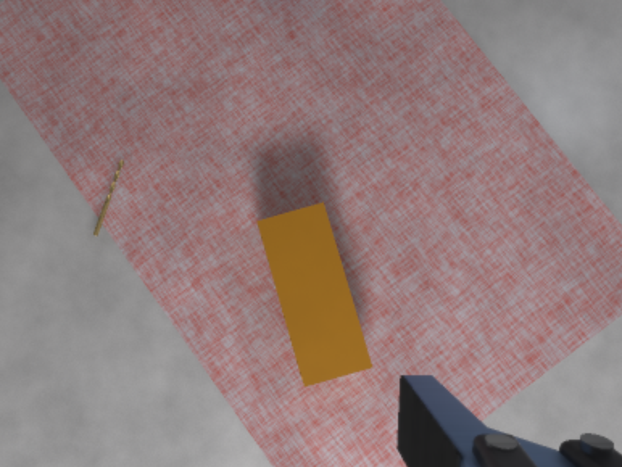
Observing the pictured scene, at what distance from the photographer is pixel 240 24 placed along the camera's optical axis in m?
0.402

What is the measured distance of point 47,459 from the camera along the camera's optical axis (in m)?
0.378

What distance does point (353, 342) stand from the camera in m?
0.370

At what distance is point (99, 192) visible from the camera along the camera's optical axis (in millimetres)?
387

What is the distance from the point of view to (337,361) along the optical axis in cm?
36.9

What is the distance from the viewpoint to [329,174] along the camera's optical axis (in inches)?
15.85

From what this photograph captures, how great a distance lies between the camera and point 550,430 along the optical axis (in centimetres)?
40.9

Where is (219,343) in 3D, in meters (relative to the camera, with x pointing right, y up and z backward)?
(-0.063, -0.075, -0.391)

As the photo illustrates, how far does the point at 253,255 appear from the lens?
39.5 cm

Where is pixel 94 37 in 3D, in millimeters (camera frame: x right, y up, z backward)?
(-155, 140, -392)

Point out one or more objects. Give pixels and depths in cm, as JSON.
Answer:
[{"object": "block", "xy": [315, 295], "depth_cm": 36.9}]
